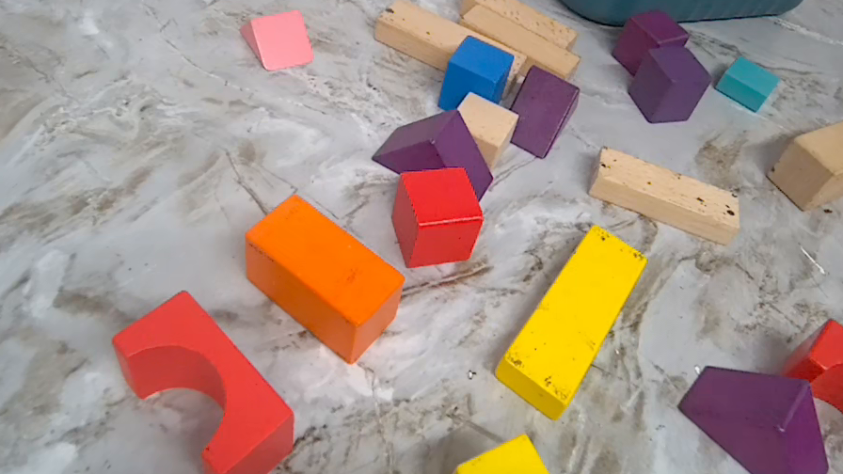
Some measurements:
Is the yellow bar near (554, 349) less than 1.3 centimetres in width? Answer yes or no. no
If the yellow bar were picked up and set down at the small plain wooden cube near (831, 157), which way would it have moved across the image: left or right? right
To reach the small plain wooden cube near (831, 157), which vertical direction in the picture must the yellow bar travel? up
